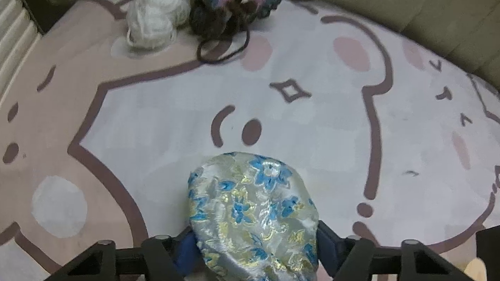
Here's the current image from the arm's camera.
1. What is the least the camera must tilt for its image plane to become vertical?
65°
